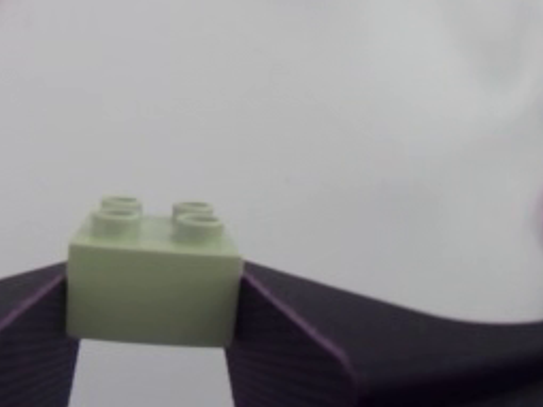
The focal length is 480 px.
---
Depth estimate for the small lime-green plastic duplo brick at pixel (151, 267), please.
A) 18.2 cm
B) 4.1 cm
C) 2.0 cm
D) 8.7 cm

D)

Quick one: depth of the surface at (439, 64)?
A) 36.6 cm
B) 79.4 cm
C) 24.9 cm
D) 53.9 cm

C)

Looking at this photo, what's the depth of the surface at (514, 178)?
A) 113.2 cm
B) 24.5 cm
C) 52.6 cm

B)

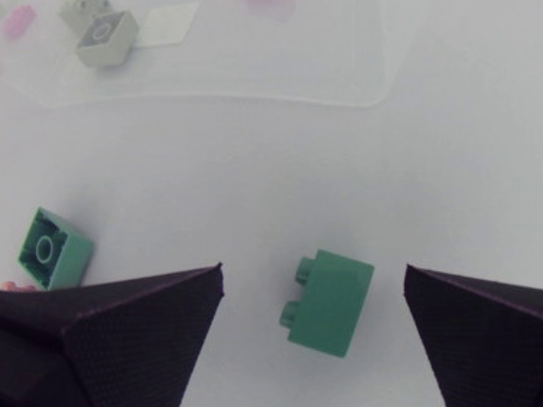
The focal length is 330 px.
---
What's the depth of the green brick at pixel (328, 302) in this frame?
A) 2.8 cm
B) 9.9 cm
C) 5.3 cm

B)

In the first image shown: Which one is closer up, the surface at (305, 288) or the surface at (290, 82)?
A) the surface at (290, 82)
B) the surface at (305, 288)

B)

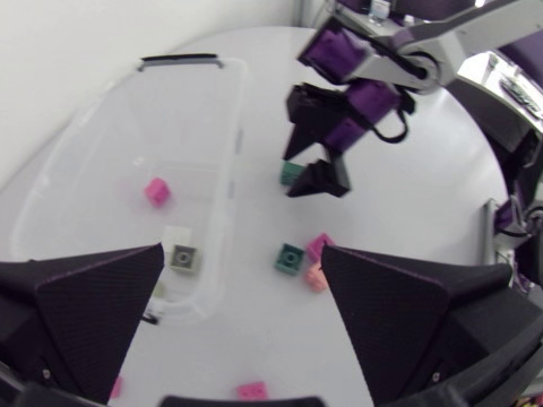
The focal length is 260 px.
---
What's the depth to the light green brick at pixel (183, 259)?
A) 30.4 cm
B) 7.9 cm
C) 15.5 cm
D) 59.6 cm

A)

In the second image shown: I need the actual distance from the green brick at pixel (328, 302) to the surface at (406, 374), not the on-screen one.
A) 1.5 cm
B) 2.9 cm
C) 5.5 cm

C)

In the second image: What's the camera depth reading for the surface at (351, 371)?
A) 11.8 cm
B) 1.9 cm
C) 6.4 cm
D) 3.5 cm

A)

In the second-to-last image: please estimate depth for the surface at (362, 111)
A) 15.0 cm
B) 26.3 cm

A)

